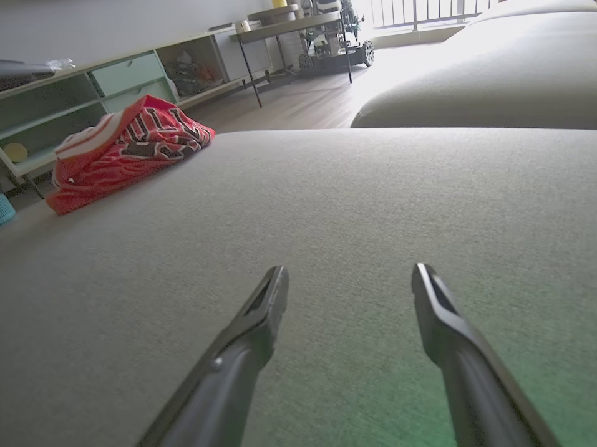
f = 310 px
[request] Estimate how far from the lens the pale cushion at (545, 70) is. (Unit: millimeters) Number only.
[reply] 528
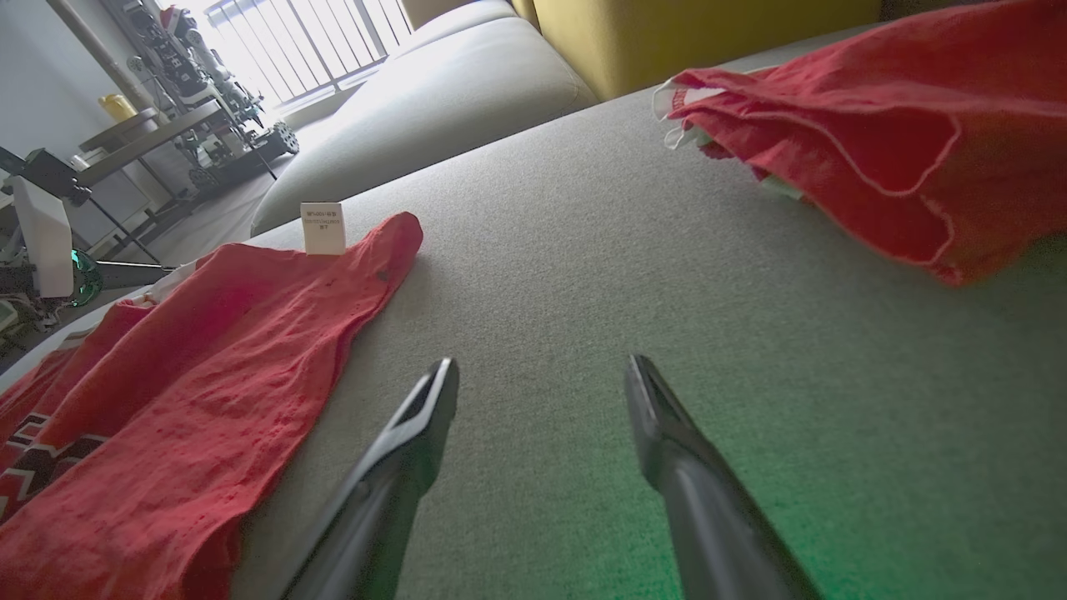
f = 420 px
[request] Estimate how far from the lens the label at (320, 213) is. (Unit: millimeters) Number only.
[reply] 245
